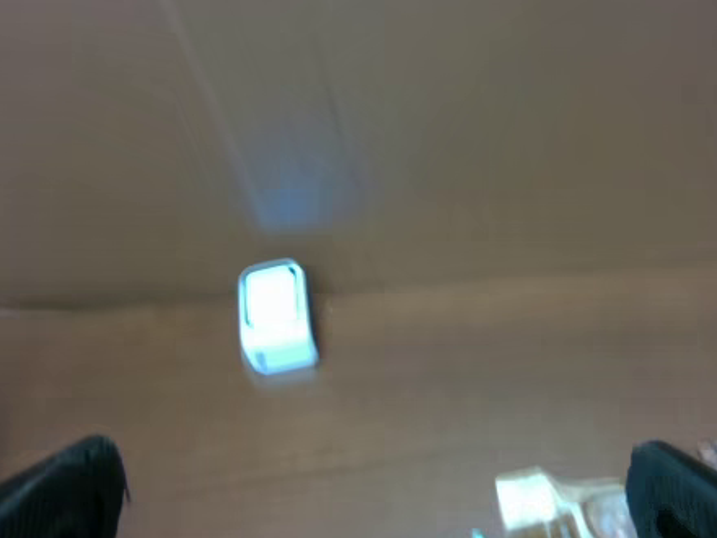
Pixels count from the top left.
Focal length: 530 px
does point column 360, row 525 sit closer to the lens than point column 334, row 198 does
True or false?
true
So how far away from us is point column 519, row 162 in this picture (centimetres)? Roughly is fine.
61 cm
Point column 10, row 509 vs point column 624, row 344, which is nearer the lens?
point column 10, row 509
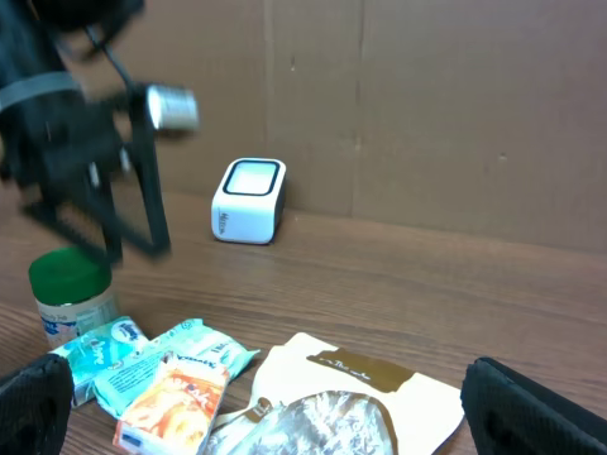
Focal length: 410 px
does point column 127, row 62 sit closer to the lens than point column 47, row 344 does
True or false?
false
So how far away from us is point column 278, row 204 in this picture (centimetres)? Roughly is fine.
58 cm
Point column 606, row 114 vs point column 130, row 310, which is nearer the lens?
point column 130, row 310
